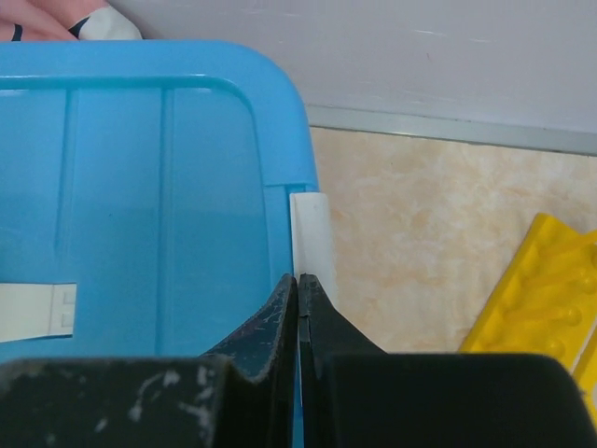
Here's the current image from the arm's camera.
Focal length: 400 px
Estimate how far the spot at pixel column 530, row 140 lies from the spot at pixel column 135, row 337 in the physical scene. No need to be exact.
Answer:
Roughly 39 cm
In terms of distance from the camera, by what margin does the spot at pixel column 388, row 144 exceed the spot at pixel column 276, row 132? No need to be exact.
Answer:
Roughly 20 cm
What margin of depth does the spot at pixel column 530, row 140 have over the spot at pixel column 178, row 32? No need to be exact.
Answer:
Roughly 6 cm
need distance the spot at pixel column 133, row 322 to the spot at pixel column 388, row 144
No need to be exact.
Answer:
Roughly 29 cm
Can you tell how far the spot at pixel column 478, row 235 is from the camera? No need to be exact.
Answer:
Roughly 35 cm
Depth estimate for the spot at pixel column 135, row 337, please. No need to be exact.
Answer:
Roughly 15 cm
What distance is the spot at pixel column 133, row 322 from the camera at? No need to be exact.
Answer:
Roughly 15 cm
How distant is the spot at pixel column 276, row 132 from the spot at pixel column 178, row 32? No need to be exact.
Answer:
Roughly 22 cm
